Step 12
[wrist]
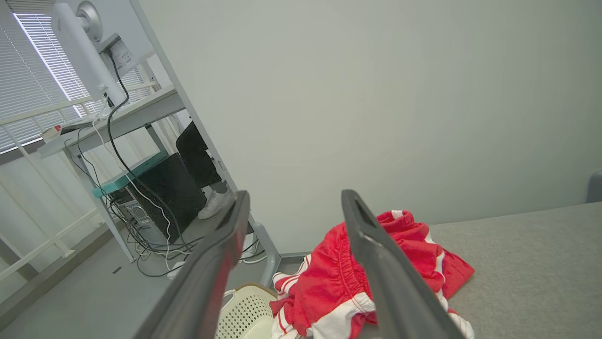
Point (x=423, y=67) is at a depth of 51.3 centimeters.
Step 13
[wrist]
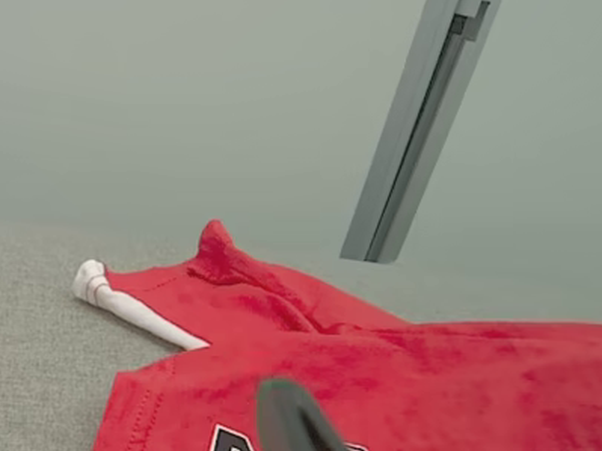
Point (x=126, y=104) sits 70.2 centimeters from the camera.
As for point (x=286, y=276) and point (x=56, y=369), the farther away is point (x=286, y=276).
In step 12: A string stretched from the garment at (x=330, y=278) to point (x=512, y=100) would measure 55.6 centimeters.
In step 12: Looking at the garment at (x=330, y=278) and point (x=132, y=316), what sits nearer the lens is the garment at (x=330, y=278).
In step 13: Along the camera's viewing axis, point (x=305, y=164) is 77.1 centimeters out.
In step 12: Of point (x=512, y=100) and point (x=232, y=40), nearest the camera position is point (x=512, y=100).
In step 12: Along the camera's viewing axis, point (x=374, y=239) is 7.3 centimeters out.
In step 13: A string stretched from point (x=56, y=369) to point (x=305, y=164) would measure 51.3 centimeters.
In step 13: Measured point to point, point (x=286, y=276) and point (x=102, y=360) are 11.1 centimeters apart.
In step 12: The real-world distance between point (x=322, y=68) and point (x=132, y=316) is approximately 139.8 centimeters.
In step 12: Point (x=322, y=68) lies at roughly 56.9 centimeters from the camera.
